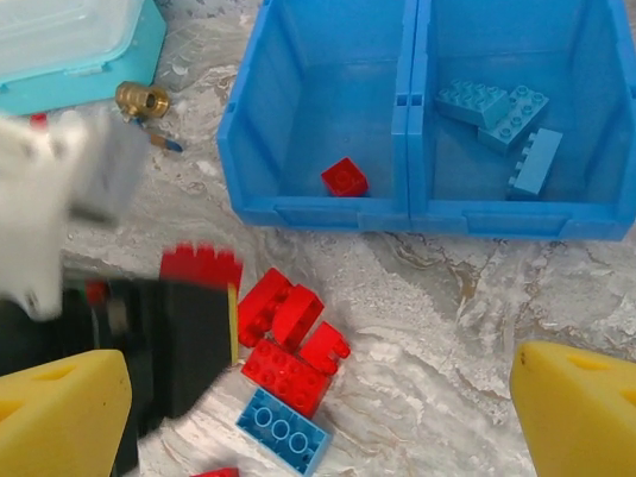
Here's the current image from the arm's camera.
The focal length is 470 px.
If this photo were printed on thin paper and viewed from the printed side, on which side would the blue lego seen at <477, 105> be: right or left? Right
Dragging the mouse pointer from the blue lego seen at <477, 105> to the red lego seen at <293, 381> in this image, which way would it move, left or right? Left
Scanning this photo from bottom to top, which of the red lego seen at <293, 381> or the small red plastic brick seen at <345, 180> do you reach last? The small red plastic brick
